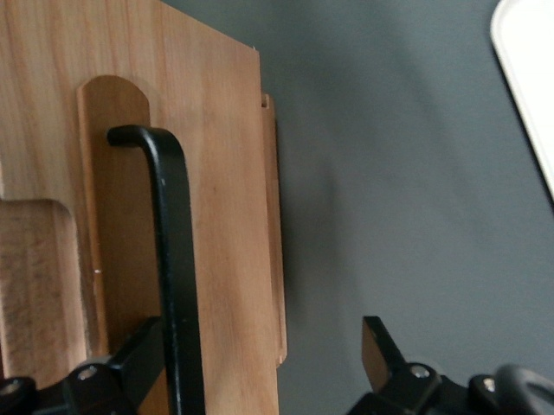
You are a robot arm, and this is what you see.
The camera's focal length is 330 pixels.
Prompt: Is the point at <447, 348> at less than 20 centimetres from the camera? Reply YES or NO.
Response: NO

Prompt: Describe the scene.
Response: A light wooden piece with a black handle fills the left side, set against a plain grey surface. Black gripper parts show along the bottom edge. Part of a white object with a dark edge is at the upper right.

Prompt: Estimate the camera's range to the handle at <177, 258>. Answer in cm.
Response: Around 11.6 centimetres.

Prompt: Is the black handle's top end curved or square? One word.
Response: Curved

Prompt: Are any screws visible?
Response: Yes, on the gripper parts.

